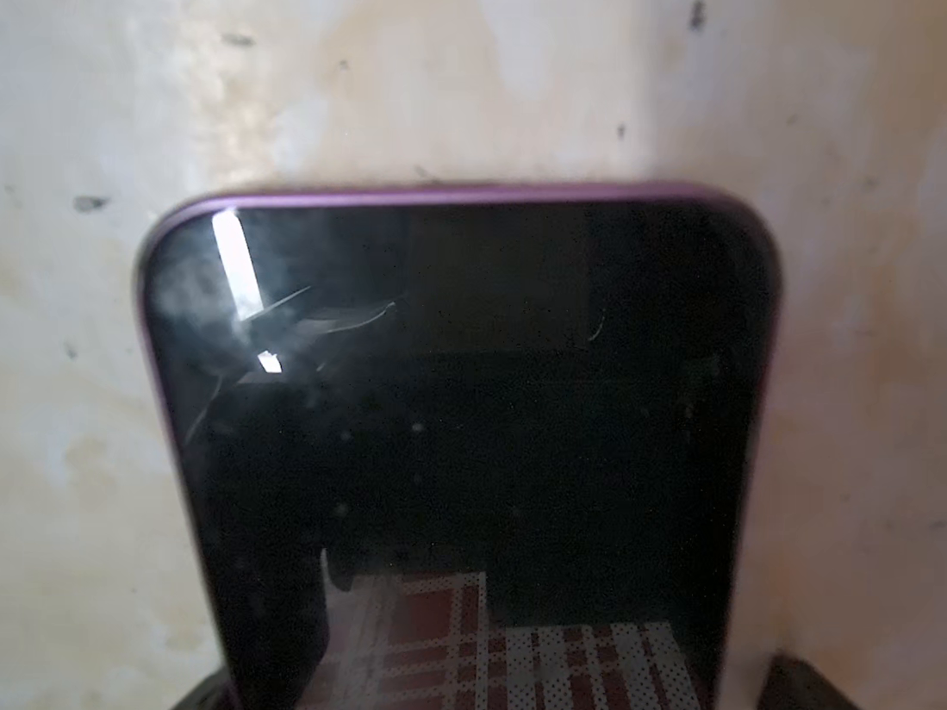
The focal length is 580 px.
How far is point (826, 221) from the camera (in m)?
0.071
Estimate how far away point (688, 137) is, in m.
0.067
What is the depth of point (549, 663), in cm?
9.1
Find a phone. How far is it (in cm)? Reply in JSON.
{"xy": [461, 376], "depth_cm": 7.2}
